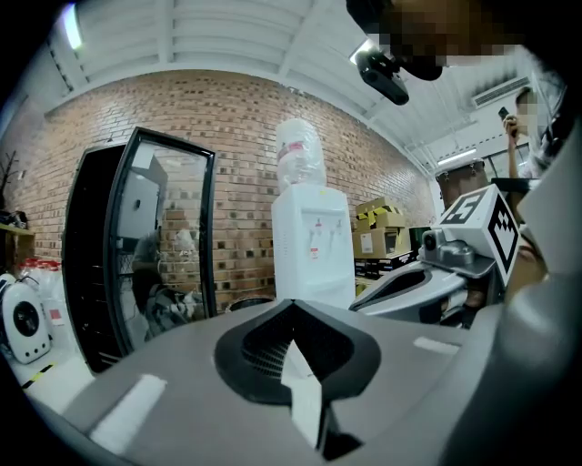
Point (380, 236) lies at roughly 900 mm from the camera.
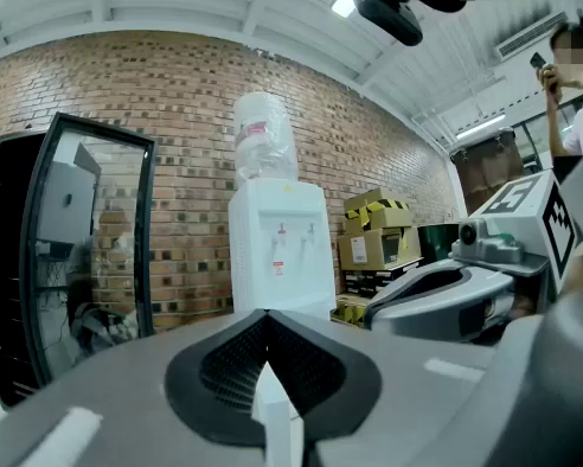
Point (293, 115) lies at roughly 1224 mm from the camera.
